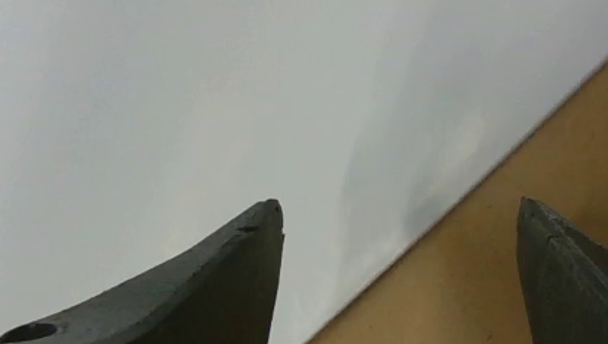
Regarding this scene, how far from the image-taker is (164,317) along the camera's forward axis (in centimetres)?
8.5

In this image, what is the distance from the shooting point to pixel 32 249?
26.8 centimetres

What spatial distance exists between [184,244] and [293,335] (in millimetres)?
52

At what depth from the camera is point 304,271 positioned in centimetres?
20.5

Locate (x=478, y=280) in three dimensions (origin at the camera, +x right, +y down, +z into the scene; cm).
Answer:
(4.9, 3.0, 17.2)

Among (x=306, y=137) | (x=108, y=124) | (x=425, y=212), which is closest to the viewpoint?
(x=425, y=212)

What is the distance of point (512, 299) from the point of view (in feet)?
0.546

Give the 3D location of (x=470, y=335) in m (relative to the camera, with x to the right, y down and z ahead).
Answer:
(0.047, 0.046, 0.173)

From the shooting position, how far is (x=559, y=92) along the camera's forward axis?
0.527 ft

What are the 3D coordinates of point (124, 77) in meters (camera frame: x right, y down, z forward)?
(-0.068, -0.037, 0.254)

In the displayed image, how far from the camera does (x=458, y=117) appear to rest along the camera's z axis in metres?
0.177

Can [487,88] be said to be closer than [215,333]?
No

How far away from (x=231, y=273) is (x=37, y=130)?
0.196m

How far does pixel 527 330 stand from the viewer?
164 millimetres

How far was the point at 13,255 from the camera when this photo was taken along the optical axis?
0.274 m

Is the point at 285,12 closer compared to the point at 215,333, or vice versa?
the point at 215,333

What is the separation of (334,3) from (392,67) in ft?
0.104

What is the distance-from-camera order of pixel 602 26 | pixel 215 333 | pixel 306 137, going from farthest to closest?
1. pixel 306 137
2. pixel 602 26
3. pixel 215 333

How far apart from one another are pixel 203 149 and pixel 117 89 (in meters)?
0.051

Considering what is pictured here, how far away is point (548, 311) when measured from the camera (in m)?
0.113

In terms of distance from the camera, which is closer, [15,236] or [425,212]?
[425,212]

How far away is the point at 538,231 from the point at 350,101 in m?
0.092
